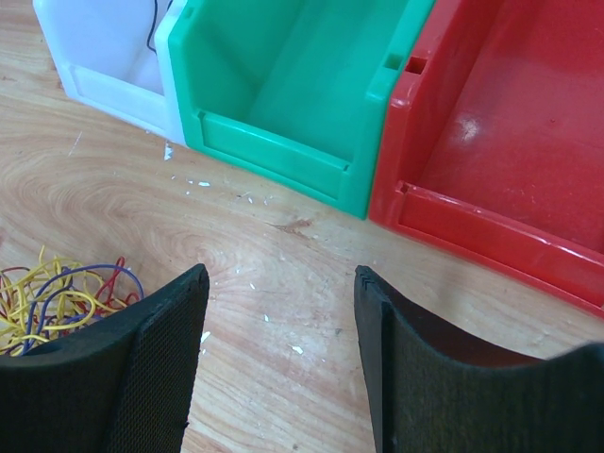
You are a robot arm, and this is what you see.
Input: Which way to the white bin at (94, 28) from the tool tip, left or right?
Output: left
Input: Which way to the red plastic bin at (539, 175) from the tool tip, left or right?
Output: right
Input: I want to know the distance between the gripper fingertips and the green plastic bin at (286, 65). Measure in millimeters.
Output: 175
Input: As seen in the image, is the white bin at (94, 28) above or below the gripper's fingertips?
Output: above
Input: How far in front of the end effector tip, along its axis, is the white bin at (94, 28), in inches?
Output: 8.1
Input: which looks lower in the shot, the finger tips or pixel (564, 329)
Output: pixel (564, 329)
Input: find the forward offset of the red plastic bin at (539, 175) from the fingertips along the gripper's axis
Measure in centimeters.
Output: 7.1
